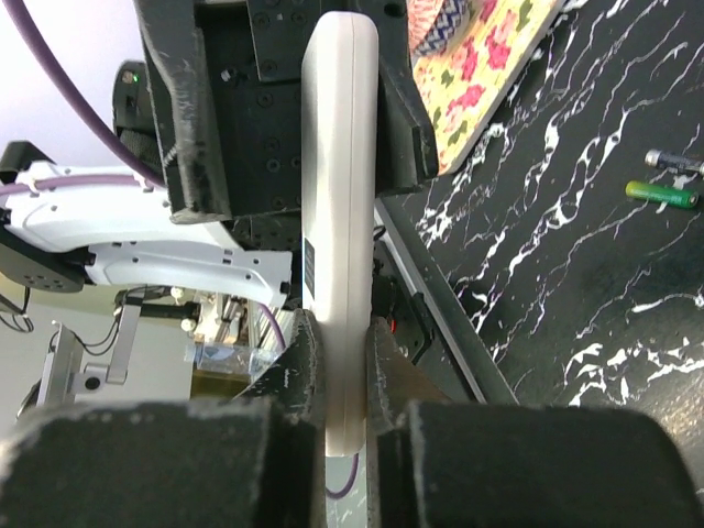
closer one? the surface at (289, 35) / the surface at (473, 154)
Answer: Going with the surface at (289, 35).
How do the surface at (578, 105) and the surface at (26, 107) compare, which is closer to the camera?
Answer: the surface at (578, 105)
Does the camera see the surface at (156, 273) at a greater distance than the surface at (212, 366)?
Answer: no
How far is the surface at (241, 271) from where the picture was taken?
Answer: 17.6 inches from the camera.
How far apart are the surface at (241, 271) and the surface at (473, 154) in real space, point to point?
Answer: roughly 11.1 inches
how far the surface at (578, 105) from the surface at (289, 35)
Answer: That's roughly 11.8 inches.
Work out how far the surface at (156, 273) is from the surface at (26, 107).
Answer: Around 21.8 inches.
